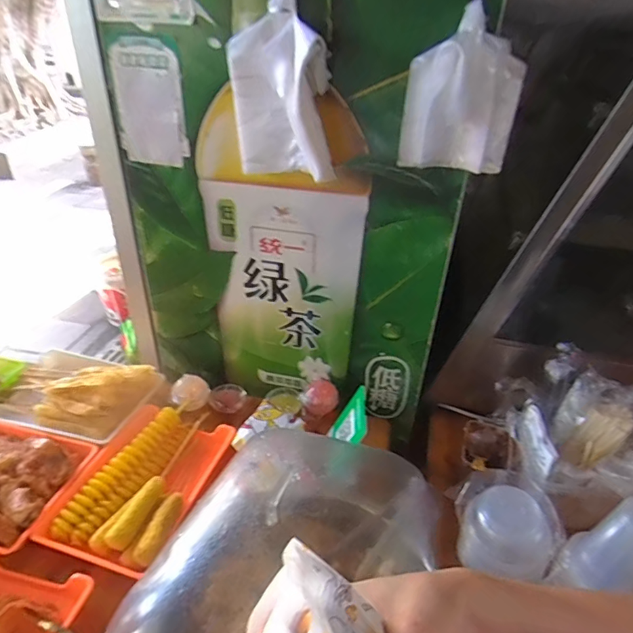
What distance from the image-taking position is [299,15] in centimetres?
63.7

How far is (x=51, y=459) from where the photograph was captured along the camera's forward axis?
2.547 feet

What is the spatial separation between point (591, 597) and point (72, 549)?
0.691 m

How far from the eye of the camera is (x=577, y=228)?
0.738 meters

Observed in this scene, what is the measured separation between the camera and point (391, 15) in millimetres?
634

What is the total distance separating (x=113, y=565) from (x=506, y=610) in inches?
22.98

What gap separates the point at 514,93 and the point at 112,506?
874 millimetres

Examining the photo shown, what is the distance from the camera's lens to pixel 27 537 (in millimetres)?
697

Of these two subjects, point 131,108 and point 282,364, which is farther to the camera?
point 282,364

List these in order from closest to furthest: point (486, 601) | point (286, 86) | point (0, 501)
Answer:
point (486, 601), point (286, 86), point (0, 501)

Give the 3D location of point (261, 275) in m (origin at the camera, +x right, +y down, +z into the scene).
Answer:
(-0.105, -0.079, 0.884)

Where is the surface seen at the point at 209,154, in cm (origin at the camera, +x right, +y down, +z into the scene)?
(-18.3, -27.9, 78.8)

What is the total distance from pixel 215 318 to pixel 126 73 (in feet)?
1.537

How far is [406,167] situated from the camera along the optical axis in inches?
27.98

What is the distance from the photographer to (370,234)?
0.790m

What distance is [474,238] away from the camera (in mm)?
1442

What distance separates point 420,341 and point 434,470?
0.785 ft

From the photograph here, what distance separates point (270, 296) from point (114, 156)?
378mm

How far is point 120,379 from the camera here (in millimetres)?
926

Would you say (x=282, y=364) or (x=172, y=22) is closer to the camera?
(x=172, y=22)

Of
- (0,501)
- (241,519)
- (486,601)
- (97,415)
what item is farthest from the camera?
(97,415)

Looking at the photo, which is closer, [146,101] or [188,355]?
[146,101]

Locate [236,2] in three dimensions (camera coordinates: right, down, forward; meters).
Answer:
(-0.115, -0.454, 0.663)
